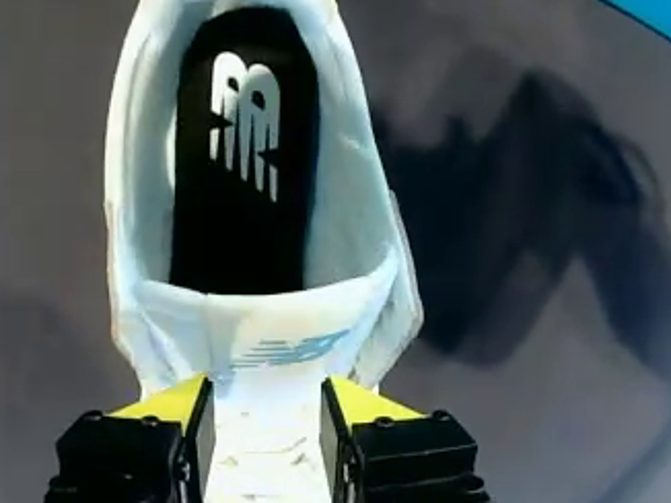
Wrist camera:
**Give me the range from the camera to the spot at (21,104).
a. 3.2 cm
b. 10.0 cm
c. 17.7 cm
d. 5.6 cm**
c

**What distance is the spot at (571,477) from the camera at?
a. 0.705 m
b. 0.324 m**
b

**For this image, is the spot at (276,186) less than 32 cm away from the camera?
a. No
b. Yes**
b

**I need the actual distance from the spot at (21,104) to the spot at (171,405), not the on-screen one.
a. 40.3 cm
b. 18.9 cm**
b

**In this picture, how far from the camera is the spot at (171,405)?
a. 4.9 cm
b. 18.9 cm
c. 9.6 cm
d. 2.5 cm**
c

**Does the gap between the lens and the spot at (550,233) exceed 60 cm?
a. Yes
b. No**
b

